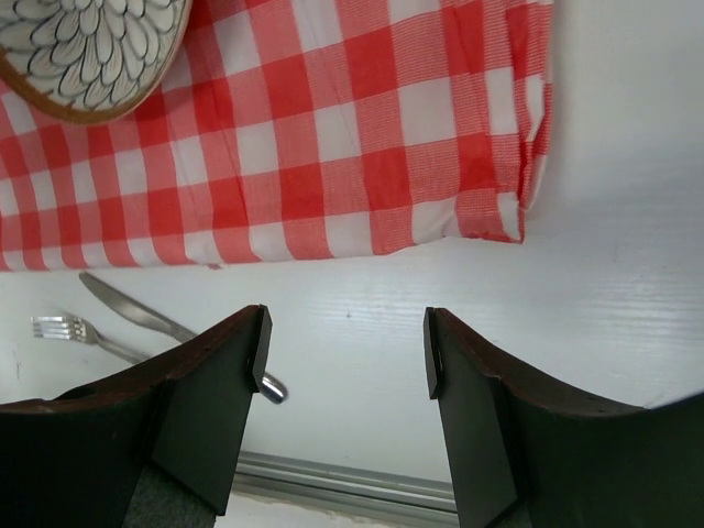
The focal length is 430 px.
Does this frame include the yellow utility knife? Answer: No
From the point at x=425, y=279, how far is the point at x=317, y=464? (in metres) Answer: The point at x=317, y=464 lies at a distance from the point at x=425, y=279 of about 0.199 m.
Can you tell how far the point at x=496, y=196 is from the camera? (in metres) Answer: The depth of the point at x=496, y=196 is 0.214 m.
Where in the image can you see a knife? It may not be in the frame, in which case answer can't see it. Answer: x=132, y=314
